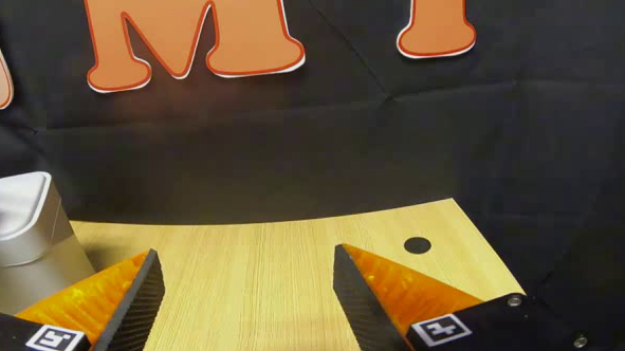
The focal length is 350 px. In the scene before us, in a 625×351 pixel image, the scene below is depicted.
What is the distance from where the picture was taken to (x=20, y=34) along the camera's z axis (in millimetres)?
378

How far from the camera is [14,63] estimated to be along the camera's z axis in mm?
409

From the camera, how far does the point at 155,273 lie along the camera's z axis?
0.445ft

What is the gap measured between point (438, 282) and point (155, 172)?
599 mm

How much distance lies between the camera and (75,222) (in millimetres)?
706

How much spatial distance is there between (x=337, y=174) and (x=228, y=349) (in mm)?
401

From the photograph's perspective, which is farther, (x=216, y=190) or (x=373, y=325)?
(x=216, y=190)

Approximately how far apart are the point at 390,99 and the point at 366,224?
11.88 inches

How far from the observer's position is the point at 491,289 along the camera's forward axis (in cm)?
50.3

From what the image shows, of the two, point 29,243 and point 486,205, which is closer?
point 29,243

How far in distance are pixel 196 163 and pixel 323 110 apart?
25.6 cm

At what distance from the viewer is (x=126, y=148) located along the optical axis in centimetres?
56.2

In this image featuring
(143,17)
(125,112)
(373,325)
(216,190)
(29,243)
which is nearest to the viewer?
(373,325)

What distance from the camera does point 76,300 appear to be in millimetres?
92

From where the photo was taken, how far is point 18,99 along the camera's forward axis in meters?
0.455

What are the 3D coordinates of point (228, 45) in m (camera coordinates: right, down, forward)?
(-0.121, -0.218, 0.461)

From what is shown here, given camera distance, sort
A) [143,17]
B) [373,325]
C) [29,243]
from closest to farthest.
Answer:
[373,325] < [29,243] < [143,17]

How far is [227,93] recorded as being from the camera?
0.515 m

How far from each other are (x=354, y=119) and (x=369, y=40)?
155 millimetres

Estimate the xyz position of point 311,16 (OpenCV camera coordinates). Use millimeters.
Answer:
(8, -262, 450)

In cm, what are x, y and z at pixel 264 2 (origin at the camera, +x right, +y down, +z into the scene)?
(-5.9, -27.9, 42.5)

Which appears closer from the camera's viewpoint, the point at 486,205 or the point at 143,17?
the point at 143,17

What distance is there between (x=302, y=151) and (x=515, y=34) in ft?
1.576
